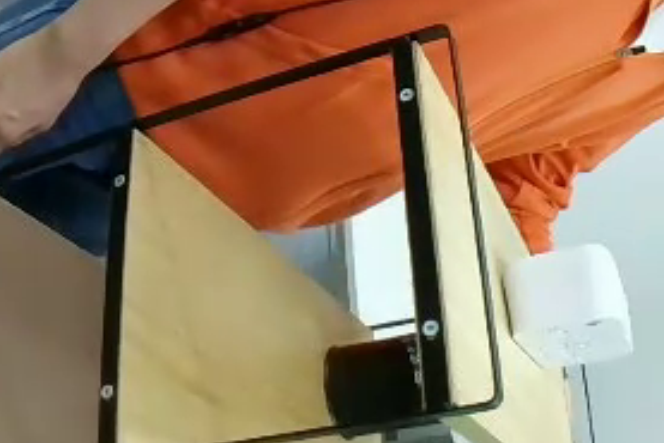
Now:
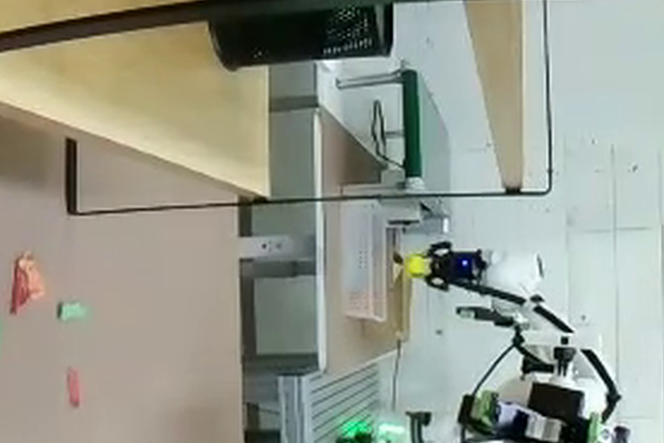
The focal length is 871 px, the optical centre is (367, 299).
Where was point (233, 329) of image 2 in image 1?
out of view
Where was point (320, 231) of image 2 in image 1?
out of view
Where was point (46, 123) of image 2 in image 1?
out of view
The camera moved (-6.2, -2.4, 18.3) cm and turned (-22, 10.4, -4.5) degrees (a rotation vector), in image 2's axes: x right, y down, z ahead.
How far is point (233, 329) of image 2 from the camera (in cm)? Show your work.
Match in image 1: out of view, so can't triangulate
Depth ≈ 101.3 cm
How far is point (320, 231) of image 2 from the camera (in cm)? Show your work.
Match in image 1: out of view, so can't triangulate
Depth ≈ 196.6 cm
